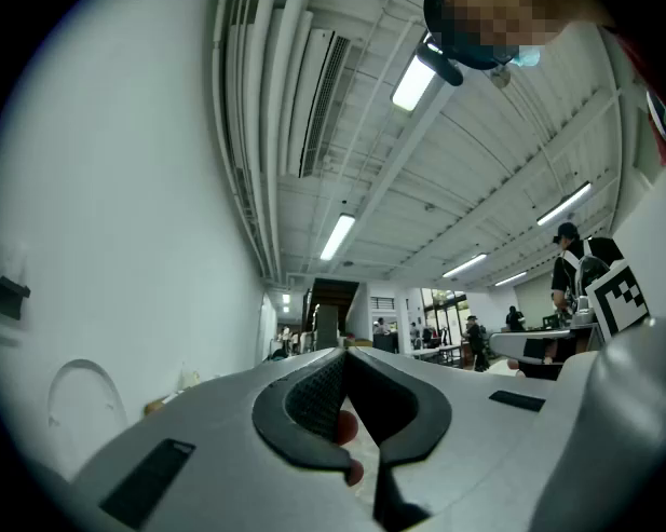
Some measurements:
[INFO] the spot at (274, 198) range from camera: 1.60 m
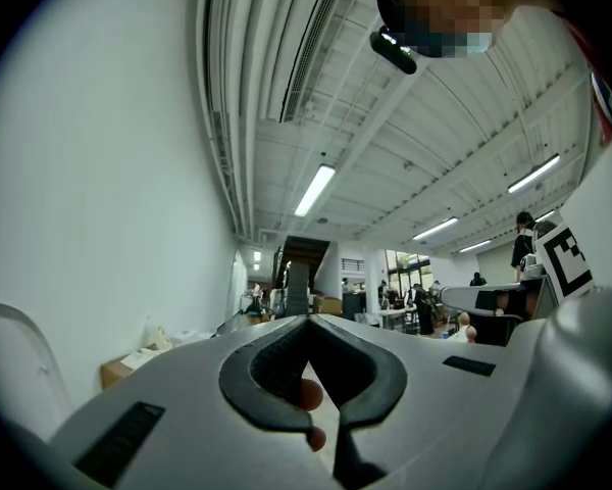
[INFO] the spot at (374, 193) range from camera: 2.41 m
